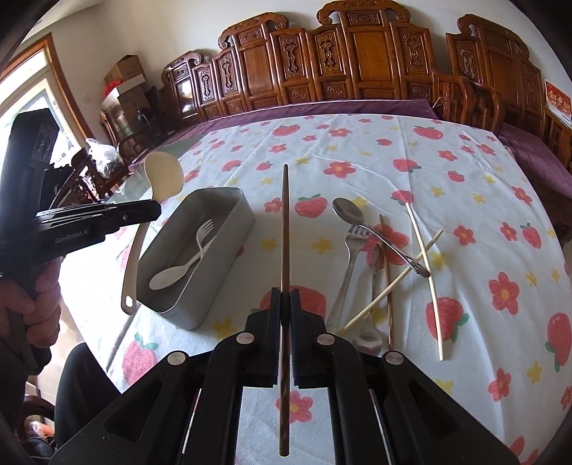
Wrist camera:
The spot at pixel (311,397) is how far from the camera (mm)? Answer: About 165 mm.
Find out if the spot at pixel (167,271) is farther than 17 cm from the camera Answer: yes
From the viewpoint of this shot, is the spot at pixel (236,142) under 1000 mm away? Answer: yes
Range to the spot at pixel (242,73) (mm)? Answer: Estimated at 1126 mm.
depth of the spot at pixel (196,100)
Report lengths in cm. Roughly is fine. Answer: Looks like 138 cm.
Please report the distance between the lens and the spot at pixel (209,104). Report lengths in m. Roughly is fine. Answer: About 1.36 m from the camera.
